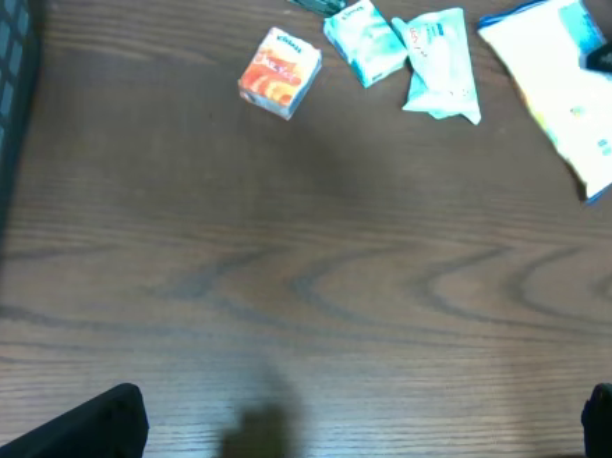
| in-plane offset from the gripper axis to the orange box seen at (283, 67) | Left: 7.0 cm and up: 4.2 cm. |
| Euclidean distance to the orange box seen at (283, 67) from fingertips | 38.9 cm. |
